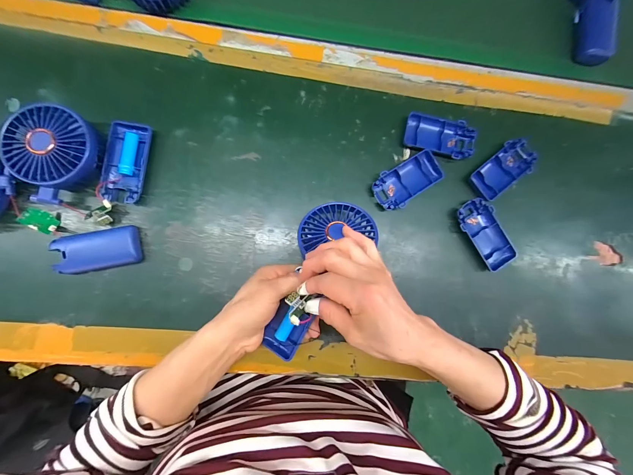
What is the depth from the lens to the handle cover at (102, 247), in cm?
31.2
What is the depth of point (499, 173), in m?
0.36
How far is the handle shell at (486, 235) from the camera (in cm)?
36.0
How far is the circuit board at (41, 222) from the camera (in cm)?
30.8
